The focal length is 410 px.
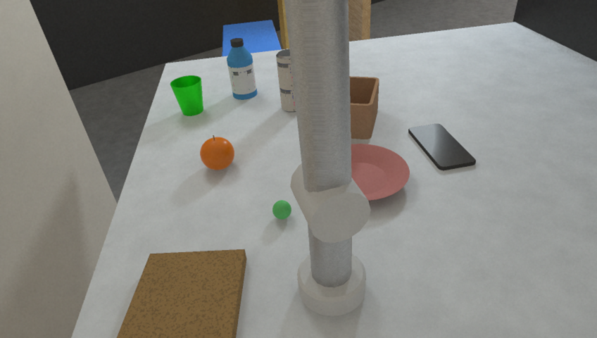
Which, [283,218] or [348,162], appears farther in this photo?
[283,218]

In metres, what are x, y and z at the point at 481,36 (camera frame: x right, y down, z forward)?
(0.571, -0.413, 1.273)

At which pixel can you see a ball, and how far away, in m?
[281, 209], 0.636 m

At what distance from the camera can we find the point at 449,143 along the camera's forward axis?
784mm

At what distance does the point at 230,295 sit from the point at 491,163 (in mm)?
516

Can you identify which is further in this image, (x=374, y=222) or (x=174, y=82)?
(x=174, y=82)

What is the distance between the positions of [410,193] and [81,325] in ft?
1.69

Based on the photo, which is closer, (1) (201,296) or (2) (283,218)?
(1) (201,296)

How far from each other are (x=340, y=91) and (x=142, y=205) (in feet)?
1.60

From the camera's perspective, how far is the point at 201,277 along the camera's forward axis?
0.54 meters

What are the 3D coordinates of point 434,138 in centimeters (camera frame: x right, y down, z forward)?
(26.7, -6.0, 80.2)

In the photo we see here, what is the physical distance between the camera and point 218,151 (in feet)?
2.44

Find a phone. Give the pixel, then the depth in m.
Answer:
(441,147), 0.774 m

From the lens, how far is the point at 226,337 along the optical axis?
467 mm

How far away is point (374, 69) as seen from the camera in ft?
3.68

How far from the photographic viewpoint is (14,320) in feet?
2.92

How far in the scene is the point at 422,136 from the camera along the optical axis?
80.9cm

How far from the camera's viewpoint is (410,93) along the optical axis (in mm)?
987

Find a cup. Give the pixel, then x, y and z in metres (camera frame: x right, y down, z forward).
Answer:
(189, 94), at (-0.250, -0.169, 0.932)

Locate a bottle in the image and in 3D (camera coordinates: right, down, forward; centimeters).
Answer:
[241, 71], at (-13.6, -23.4, 98.1)

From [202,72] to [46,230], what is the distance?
592 mm
